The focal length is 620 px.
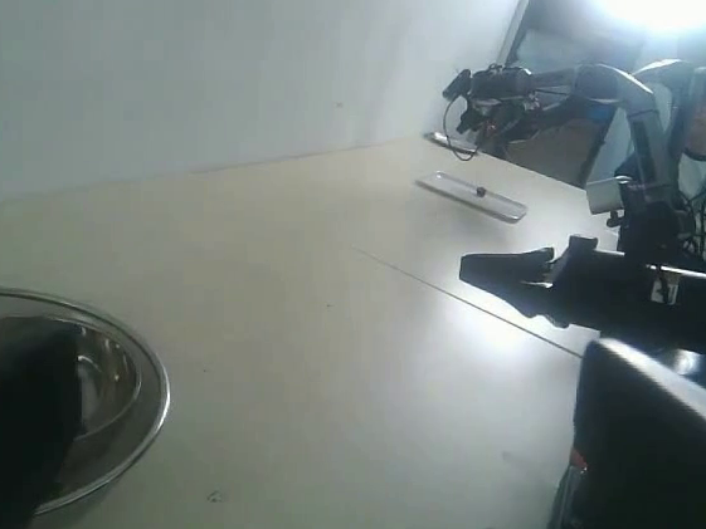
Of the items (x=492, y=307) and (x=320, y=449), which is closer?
(x=320, y=449)

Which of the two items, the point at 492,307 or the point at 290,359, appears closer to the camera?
the point at 290,359

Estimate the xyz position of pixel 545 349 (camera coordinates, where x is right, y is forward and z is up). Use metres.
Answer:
(0.253, 0.829, -0.112)

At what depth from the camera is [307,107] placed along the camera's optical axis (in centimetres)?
126.7

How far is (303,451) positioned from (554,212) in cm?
123.1

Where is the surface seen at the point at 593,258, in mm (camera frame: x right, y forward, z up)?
(171, 447, 5)

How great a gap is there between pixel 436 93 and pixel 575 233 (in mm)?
674

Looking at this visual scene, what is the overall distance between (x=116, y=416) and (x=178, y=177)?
693 mm

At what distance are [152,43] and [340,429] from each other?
0.58 meters

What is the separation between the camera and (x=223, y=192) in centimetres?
102.6

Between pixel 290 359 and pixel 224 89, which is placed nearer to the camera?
pixel 290 359

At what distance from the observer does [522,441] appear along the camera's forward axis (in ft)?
2.04

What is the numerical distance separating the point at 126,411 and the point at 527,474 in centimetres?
36.6

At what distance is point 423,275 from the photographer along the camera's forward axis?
0.94 meters

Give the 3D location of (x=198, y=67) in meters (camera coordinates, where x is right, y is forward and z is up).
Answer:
(-0.236, 0.928, 0.301)

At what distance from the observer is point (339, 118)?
55.64 inches

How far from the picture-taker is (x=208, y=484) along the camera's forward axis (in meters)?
0.46

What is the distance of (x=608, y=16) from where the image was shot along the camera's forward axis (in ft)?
7.35

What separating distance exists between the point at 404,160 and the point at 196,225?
0.89m

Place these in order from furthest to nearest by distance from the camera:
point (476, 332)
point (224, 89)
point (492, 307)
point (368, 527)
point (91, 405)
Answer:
point (224, 89), point (492, 307), point (476, 332), point (368, 527), point (91, 405)

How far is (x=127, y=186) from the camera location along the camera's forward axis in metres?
0.93

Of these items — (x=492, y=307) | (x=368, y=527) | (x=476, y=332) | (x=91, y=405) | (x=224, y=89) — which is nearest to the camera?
(x=91, y=405)

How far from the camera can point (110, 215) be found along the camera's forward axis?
2.687 ft
